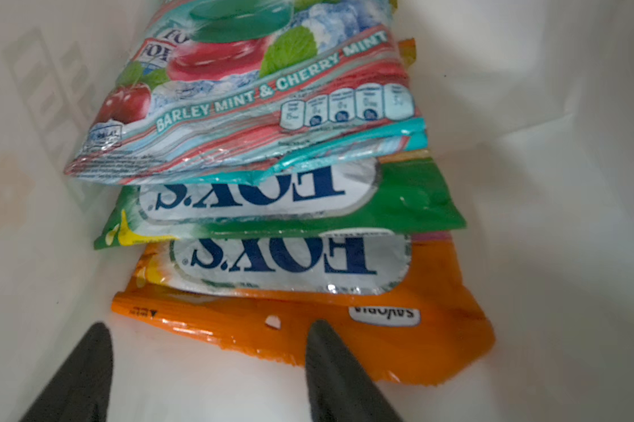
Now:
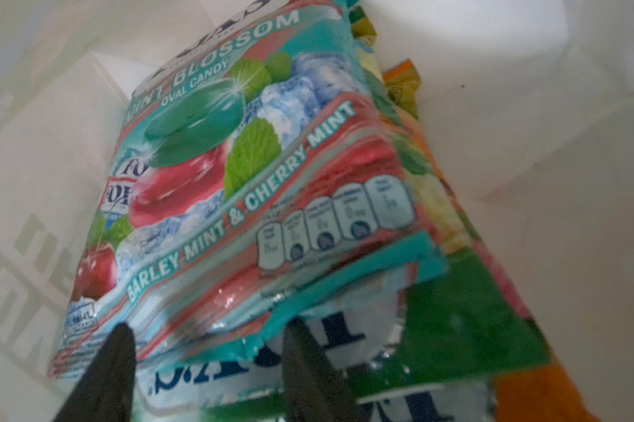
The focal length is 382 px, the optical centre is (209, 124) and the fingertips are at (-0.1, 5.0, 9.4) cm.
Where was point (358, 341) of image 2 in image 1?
[338, 195]
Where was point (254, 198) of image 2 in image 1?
[284, 81]
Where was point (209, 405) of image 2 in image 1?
[203, 222]
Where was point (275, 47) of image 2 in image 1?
out of view
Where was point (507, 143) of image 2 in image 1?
[463, 126]
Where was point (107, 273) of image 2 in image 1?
[139, 106]
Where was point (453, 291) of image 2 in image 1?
[415, 176]
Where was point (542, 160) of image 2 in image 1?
[484, 145]
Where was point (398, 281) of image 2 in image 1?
[390, 148]
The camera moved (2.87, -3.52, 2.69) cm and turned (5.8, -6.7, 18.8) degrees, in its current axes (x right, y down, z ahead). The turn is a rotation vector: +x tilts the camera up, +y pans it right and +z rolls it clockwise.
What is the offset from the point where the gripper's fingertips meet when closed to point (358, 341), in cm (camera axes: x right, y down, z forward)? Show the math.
Match in image 1: (338, 195)
Lens distortion: small
Without the rotation = (338, 195) rotated by (-5.8, 6.7, -18.8) degrees = (416, 183)
Shift in y = 183 − 341 = -158 px
Pixels from centre = 183 − 124 = 59 px
Depth = (focal length × move down − pixels from centre × move ahead) / shift = (382 × (-3.52) − 59 × 2.69) / (-158) = (-1344.64 − 158.71) / (-158) = -1503.35 / (-158) = 9.5 cm
Right of the camera ≈ 3.7 cm
Down from the camera ≈ 5.1 cm
From the fingertips = (right, down, depth) − fingertips = (3.7, 5.1, 9.5) − (-0.1, 5.0, 9.4) = (3.8, 0.1, 0.1) cm
Would the fingertips close on that exact spot? maybe
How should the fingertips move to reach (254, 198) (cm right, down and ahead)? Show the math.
Match in image 1: (284, 81)
Lens distortion: small
Without the rotation = (284, 81) rotated by (-5.8, 6.7, -18.8) degrees = (318, 89)
Shift in y = 89 − 198 = -109 px
Pixels from centre = 89 − 124 = -35 px
Depth = (focal length × move down − pixels from centre × move ahead) / shift = (382 × (-3.52) − (-35) × 2.69) / (-109) = (-1344.64 − (-94.15)) / (-109) = -1250.49 / (-109) = 11.5 cm
Right of the camera = (x − centre x) × depth / focal length = (254 − 209) × 11.5 / 382 = 1.4 cm
Down from the camera = (y − centre y) × depth / focal length = (198 − 124) × 11.5 / 382 = 2.2 cm
From the fingertips = (right, down, depth) − fingertips = (1.4, 2.2, 11.5) − (-0.1, 5.0, 9.4) = (1.5, -2.8, 2.1) cm
Would the fingertips close on that exact spot? no
